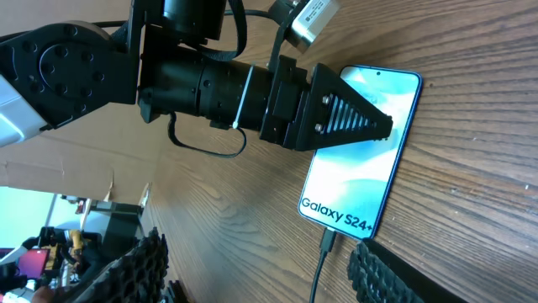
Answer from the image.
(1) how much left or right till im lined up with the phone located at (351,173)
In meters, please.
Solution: right 0.084 m
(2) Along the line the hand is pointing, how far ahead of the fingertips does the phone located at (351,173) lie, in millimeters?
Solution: 166 mm
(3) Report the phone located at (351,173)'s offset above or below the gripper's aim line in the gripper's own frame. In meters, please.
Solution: down 0.063 m
